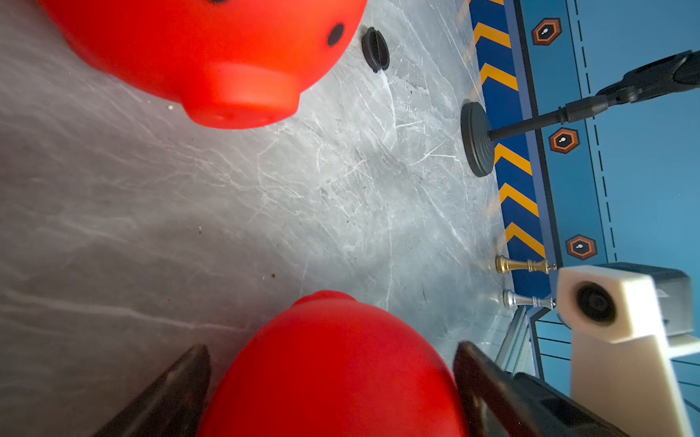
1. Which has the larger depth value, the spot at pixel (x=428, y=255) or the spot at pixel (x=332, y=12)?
The spot at pixel (x=428, y=255).
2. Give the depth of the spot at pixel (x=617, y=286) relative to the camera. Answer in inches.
5.6 inches.
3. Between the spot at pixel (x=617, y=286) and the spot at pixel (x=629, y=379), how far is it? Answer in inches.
1.8 inches.
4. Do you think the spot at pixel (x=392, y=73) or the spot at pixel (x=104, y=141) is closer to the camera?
The spot at pixel (x=104, y=141).
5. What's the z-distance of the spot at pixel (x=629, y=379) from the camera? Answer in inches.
5.8 inches.
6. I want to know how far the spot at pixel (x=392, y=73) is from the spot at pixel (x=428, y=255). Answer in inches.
6.7 inches.
